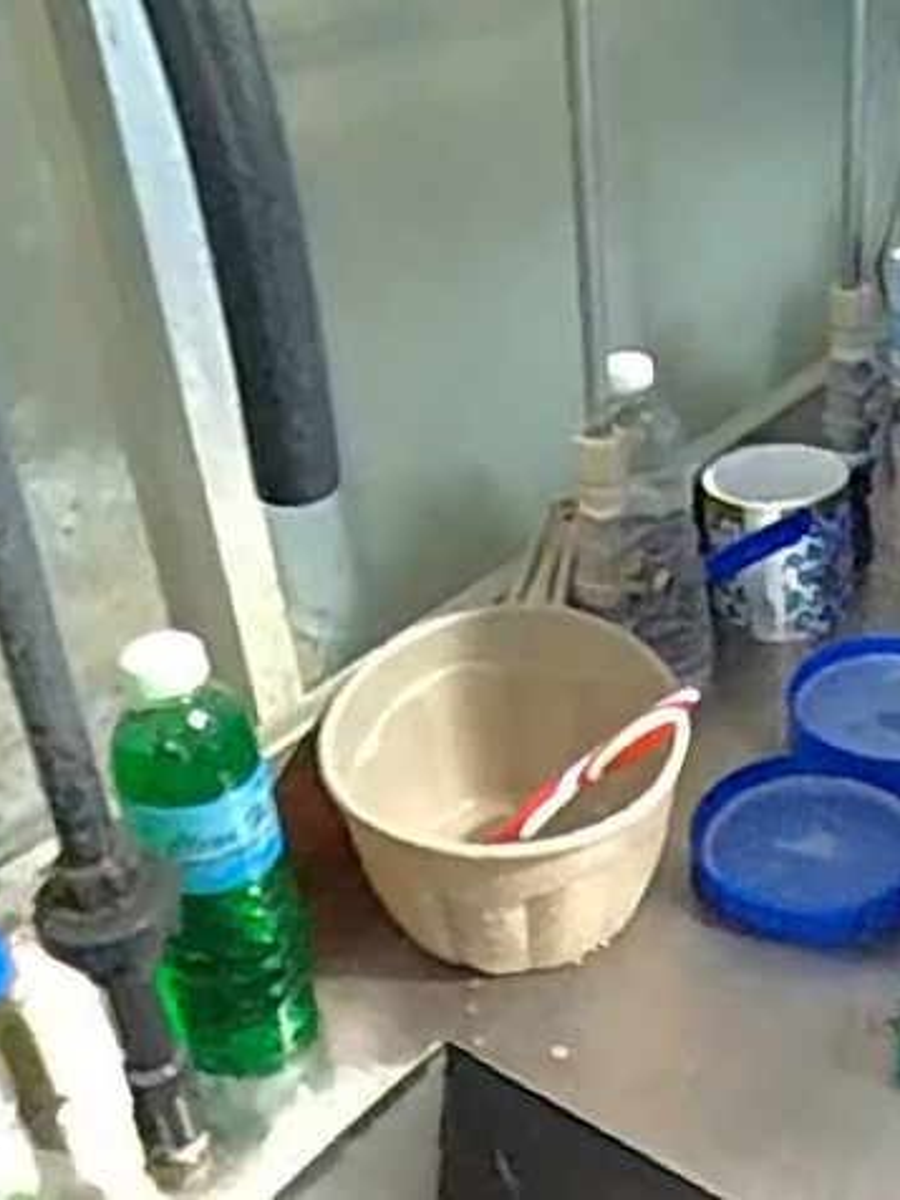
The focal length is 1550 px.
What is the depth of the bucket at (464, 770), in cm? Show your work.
Edge pixels: (315, 751), (689, 751)
Actual span ≈ 18.1 cm
Span in the image = 689 − 315 = 374 px
Depth = focal length × actual span ÷ span in the image = 1550 × 18.1 ÷ 374 = 75.0 cm
